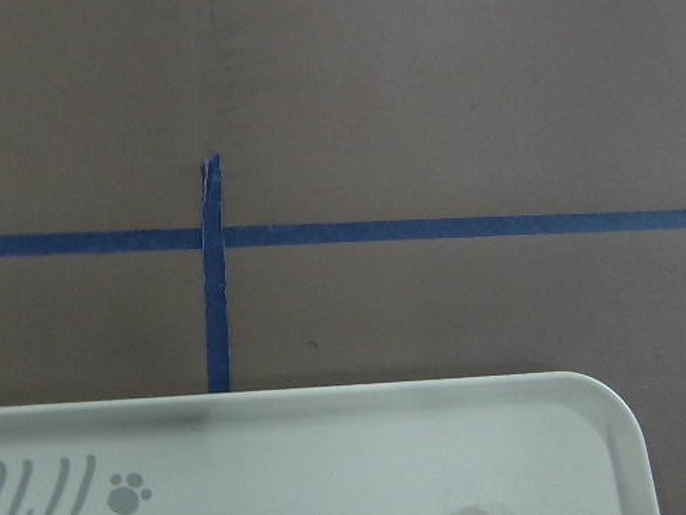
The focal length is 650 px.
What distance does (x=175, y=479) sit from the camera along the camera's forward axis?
256mm

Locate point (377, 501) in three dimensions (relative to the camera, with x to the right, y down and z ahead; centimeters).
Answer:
(1.4, 9.9, 26.9)

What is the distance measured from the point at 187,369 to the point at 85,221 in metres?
0.079

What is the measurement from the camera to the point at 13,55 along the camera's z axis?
29.8 cm

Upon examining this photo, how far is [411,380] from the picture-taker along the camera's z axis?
287 mm

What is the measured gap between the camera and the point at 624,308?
0.317 meters

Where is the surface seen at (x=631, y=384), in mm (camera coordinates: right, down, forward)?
(132, 58, 306)

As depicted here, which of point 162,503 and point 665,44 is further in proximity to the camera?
point 665,44

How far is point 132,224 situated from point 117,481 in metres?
0.107

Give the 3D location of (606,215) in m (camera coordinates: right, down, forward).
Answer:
(0.131, -0.021, 0.330)

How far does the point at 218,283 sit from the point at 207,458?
0.238 ft

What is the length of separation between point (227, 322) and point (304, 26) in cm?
15.8

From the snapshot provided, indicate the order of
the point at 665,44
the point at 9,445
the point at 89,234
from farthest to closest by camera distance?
1. the point at 665,44
2. the point at 89,234
3. the point at 9,445

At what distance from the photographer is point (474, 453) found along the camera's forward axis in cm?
28.2

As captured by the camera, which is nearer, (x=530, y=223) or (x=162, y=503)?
(x=162, y=503)

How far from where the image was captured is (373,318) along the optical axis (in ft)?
0.958

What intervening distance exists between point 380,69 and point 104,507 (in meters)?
0.235

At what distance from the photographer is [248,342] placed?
279 millimetres

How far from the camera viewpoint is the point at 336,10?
1.106 ft

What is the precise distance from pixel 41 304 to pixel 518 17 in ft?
0.921

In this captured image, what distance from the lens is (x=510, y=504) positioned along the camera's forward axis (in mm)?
279

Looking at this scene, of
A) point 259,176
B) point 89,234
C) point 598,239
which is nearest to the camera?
point 89,234

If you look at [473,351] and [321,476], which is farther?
[473,351]
